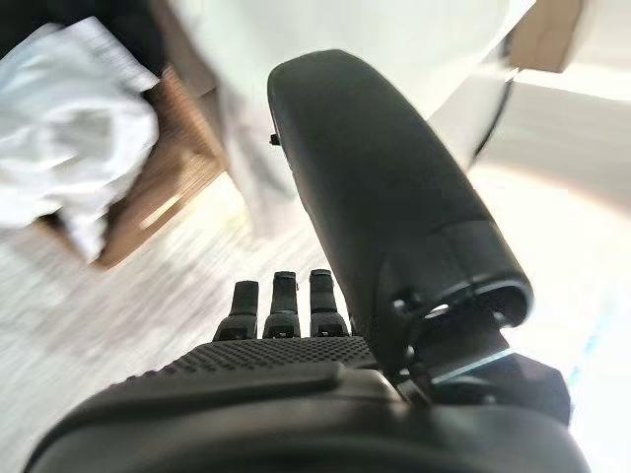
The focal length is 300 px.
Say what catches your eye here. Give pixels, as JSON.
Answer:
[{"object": "basket", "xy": [169, 182]}]

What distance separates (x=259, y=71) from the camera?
0.42m

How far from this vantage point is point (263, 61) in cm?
41.1
